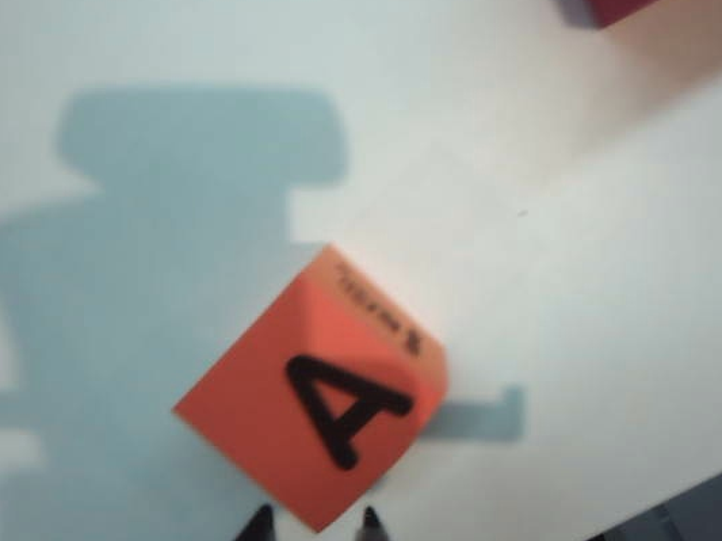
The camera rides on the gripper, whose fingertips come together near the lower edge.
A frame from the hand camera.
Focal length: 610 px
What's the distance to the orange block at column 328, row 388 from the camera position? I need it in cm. 15.5
